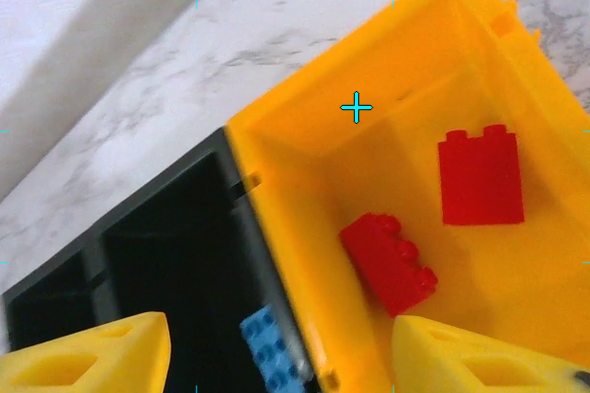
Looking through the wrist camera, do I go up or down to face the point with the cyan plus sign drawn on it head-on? up
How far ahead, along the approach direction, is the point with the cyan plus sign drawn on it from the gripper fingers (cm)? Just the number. 13.1
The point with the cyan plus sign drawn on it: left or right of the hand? right
